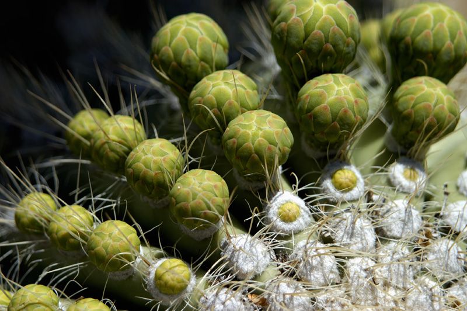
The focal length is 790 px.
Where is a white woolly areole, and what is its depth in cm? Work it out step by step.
Pixel: (351, 231)
Edge pixels: (327, 223), (375, 240)
Size in the image = √((375 − 327)² + (240 − 223)²) = 51 px
True size ≈ 1.2 cm
Distance = focal length × true size ÷ size in the image = 790 × 1.2 ÷ 51 = 18.6 cm
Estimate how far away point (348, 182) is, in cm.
18.9
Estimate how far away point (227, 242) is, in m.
0.18
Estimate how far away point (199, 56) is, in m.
0.19
